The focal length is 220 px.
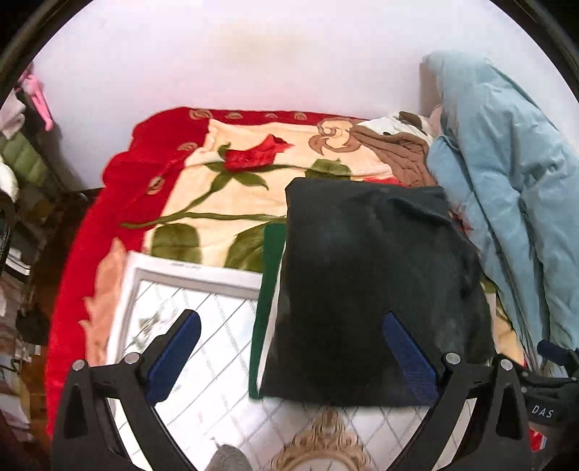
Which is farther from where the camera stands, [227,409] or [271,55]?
[271,55]

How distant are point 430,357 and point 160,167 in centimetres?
62.8

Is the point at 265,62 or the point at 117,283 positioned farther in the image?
the point at 265,62

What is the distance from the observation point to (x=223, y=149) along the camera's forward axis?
0.530m

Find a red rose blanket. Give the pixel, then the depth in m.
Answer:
(232, 181), 0.474 m

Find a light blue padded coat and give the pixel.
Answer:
[514,174]

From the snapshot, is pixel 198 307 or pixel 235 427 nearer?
pixel 235 427

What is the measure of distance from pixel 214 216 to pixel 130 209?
227 mm

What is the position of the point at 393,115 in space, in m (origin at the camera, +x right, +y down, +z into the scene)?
(0.415, -0.507, 0.730)

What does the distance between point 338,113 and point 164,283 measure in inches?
32.63

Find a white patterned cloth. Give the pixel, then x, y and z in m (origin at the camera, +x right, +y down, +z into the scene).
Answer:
(206, 326), at (-0.131, 0.135, 0.321)

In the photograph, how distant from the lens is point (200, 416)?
24.3cm

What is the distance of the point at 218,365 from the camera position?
0.956 feet

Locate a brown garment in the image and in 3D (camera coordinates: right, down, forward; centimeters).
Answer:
[405,152], at (37.6, -28.7, 61.9)

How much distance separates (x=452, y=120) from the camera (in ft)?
1.456

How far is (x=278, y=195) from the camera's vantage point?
0.467m

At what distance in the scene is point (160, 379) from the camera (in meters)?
0.061

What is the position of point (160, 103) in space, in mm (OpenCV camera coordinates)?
(-541, -577, 690)

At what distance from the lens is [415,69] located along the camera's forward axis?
1.770 feet

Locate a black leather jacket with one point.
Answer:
(369, 290)

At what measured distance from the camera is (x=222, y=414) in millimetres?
250

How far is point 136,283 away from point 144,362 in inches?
14.35
